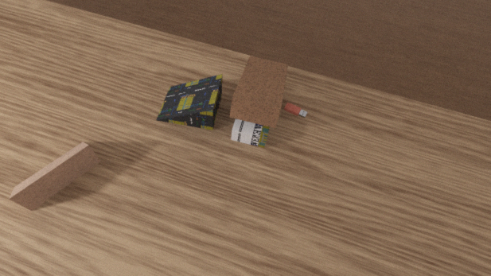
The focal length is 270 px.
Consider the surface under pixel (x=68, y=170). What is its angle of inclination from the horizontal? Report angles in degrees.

90

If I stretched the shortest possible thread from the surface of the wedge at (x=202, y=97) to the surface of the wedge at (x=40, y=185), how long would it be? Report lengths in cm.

10.1

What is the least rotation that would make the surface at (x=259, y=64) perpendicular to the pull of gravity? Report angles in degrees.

15

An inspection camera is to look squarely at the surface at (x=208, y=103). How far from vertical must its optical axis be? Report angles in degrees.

29

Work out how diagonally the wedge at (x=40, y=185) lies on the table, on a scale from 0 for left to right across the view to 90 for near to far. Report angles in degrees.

49

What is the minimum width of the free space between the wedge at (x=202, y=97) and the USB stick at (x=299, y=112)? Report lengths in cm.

11.1

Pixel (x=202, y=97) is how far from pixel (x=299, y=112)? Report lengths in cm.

16.7

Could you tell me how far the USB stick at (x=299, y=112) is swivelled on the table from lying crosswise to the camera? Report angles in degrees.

28

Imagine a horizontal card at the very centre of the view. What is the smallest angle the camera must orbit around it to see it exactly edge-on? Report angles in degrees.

57

